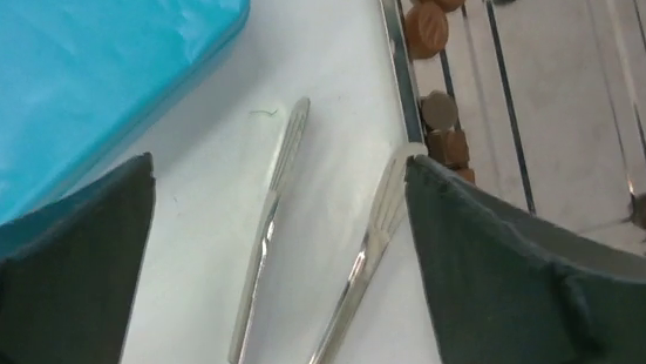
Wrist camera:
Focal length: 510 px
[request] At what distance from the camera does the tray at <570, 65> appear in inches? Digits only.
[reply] 14.2
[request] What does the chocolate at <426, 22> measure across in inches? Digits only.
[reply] 1.1
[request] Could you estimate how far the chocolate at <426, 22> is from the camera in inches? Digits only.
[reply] 12.7
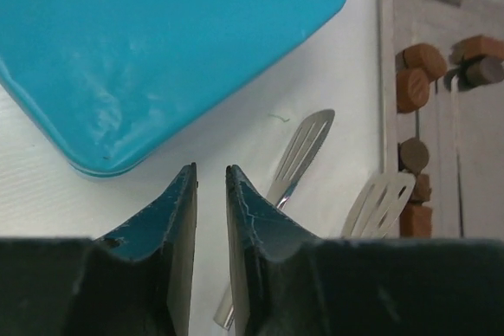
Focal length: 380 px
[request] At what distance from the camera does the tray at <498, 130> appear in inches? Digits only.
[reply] 13.2
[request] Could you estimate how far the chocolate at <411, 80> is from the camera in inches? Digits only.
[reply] 11.5
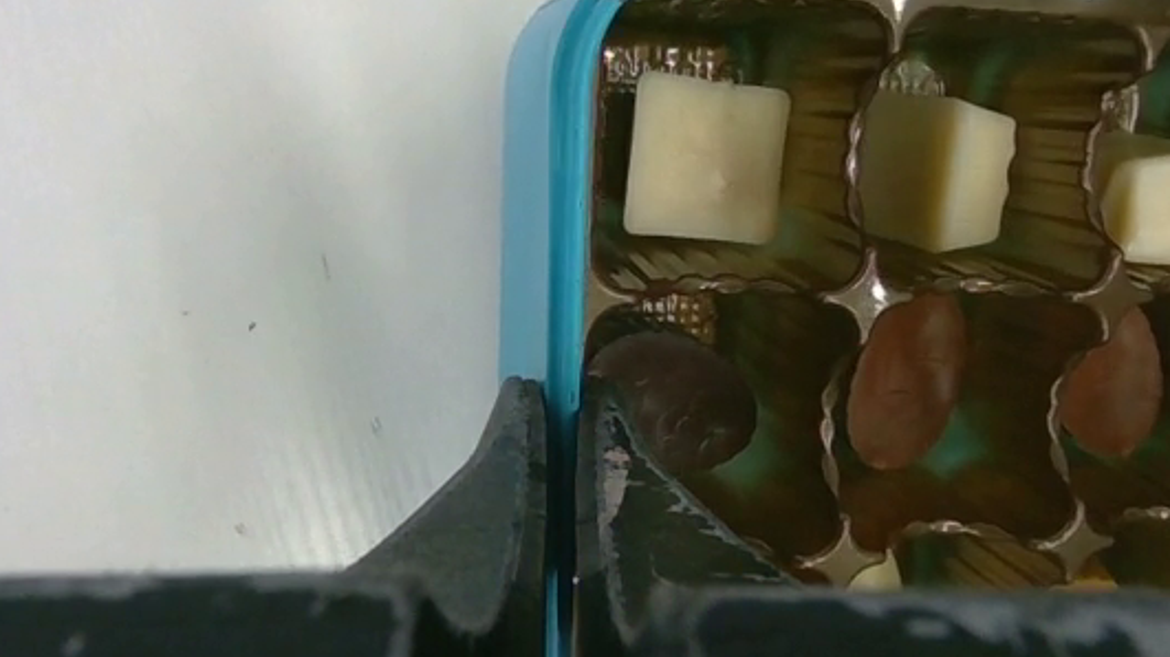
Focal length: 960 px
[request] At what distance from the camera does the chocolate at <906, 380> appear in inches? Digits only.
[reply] 7.0
